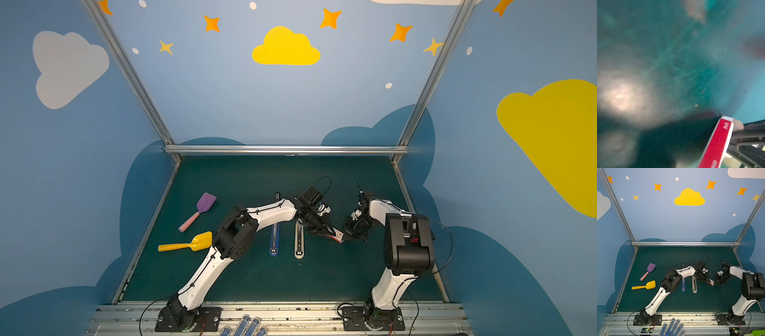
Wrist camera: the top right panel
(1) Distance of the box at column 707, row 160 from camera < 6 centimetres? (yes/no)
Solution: no
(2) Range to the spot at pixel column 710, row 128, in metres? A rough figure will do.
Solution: 0.10
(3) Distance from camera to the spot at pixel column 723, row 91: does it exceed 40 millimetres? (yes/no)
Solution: yes
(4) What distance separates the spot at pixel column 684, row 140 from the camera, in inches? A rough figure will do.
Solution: 3
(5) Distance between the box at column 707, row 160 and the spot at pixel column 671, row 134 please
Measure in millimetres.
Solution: 26
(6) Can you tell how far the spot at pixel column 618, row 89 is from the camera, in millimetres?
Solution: 44
